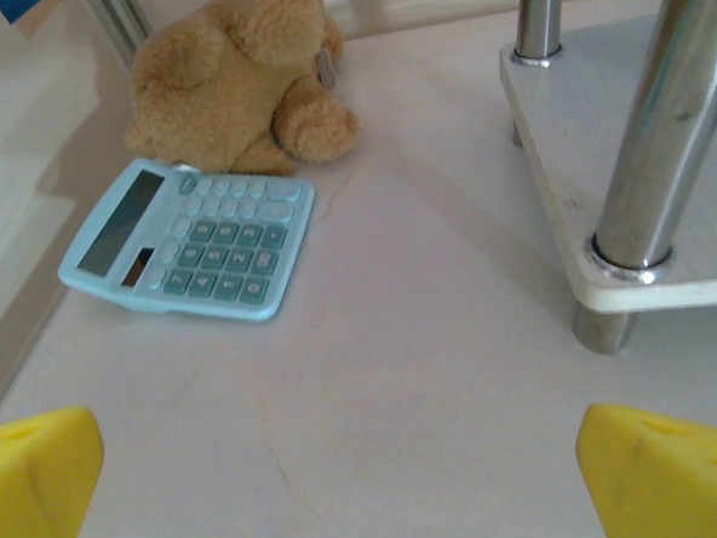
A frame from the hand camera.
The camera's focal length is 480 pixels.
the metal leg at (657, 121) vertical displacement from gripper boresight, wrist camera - Up: 2 inches
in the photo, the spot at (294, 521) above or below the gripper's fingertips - Below
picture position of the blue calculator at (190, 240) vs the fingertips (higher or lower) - Higher
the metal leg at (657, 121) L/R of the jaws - Right
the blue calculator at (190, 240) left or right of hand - Left
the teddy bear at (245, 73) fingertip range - 11 inches
